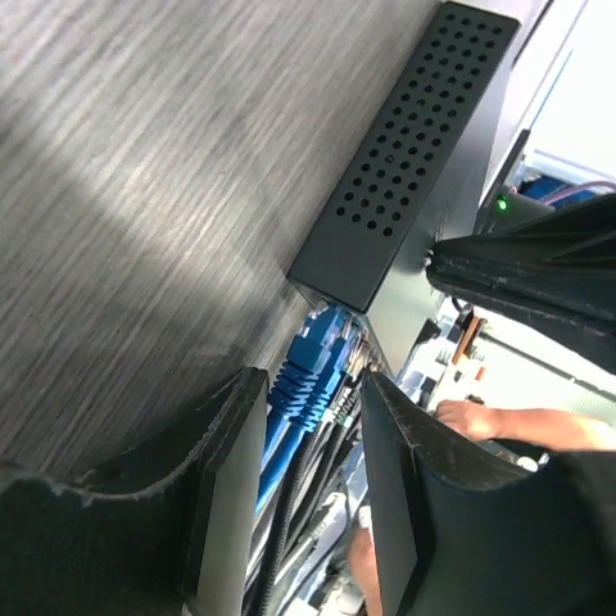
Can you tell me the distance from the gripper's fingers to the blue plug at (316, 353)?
Looks like 7 mm.
